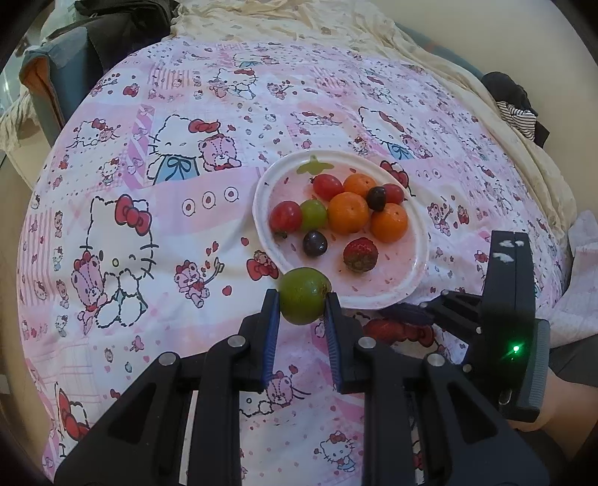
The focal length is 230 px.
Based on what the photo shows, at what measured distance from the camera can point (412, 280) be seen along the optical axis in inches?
8.19

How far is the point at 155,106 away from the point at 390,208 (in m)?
0.351

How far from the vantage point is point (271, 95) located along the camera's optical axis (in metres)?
0.339

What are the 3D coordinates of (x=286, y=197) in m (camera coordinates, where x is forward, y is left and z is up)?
(0.245, 0.015, 0.045)

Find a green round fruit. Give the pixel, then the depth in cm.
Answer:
[304,295], 11.5 cm

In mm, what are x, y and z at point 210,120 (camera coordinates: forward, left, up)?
(267, 122, 163)

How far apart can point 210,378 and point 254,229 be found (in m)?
0.165

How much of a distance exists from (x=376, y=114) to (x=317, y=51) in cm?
41.3

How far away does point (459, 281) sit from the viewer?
0.776ft

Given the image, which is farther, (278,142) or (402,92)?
(402,92)

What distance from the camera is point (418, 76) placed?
2.089 feet

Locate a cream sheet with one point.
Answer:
(299, 22)

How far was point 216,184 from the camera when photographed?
0.219m

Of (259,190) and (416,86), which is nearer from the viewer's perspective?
(259,190)

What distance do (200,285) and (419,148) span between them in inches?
15.34

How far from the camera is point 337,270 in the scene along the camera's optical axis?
22.2 cm

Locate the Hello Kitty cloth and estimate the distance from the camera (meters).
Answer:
(149, 225), 0.180 meters

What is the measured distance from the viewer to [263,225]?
0.671 ft

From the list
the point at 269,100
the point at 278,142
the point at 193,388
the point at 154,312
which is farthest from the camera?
the point at 269,100

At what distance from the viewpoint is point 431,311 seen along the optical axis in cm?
17.6

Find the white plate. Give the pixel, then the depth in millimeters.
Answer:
(412, 277), 212 millimeters
